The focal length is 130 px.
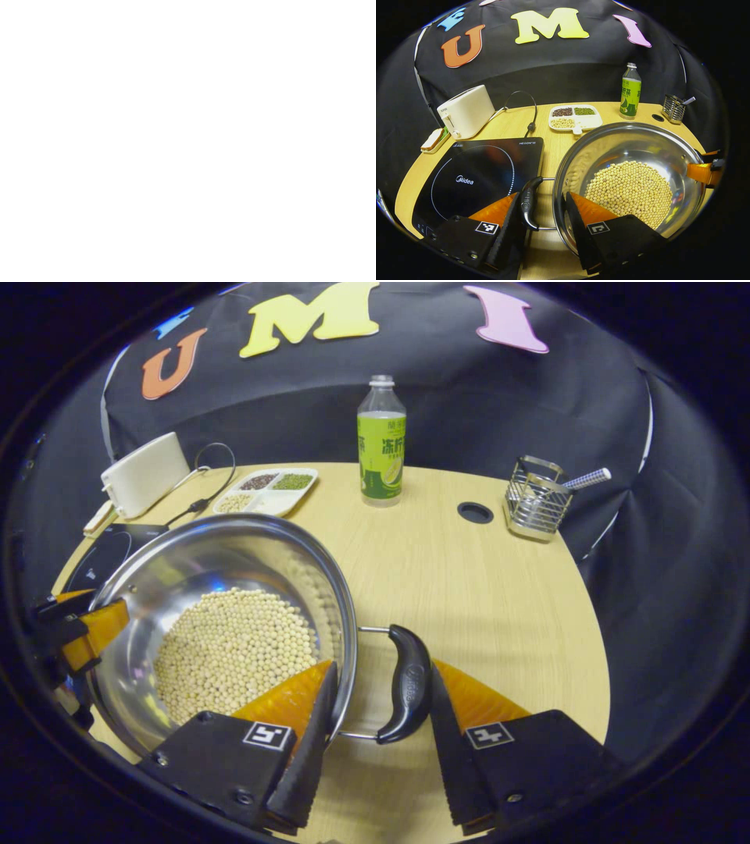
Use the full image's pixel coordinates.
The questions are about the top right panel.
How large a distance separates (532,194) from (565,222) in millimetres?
50

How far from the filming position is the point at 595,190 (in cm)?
18.2

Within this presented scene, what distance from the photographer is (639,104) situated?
443mm

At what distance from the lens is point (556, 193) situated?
0.126 m

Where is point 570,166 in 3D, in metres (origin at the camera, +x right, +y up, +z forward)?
(0.011, -0.040, 0.161)

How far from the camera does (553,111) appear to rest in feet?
1.324

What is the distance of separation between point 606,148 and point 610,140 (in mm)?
19

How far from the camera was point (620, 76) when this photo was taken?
1.592 feet

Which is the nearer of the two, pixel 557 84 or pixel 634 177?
pixel 634 177

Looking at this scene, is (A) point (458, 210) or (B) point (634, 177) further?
(B) point (634, 177)

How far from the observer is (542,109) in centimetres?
44.5

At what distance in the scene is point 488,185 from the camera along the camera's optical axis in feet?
0.480

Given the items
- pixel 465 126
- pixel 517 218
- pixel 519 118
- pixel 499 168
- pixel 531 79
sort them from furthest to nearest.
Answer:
pixel 531 79 → pixel 519 118 → pixel 465 126 → pixel 499 168 → pixel 517 218

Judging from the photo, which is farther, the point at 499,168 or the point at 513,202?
the point at 499,168

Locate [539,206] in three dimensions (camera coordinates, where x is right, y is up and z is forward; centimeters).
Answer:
(-3.2, -11.6, 16.2)

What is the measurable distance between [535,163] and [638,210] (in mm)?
187

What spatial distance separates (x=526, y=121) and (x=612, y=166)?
30.0 cm

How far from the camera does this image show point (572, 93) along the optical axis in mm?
541

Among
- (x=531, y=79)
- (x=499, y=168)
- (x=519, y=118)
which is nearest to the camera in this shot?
(x=499, y=168)

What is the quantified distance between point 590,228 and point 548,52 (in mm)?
600

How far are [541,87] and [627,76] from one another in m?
0.371

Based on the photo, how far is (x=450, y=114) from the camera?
9.80 inches

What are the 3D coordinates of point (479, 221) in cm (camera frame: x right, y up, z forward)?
(-5.8, -6.8, 5.6)
